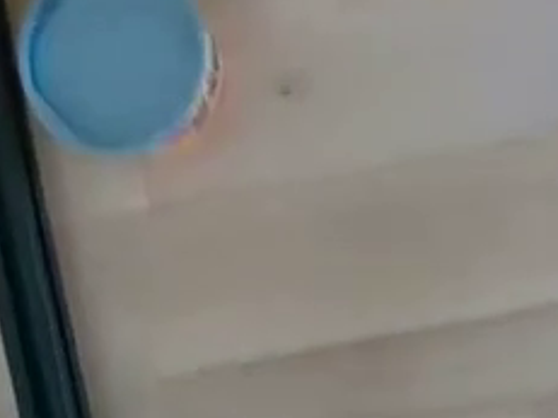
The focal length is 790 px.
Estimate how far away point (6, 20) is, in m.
0.289
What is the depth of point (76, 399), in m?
0.302
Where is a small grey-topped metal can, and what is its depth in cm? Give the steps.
Pixel: (117, 47)
Edge pixels: (28, 94), (200, 18)
Apparent size = sqrt((200 - 28)^2 + (94 - 18)^2) = 188 px
Real size: about 6.3 cm
Depth = focal length * real size / apparent size = 790 * 6.3 / 188 = 26.5 cm
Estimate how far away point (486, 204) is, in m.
0.275
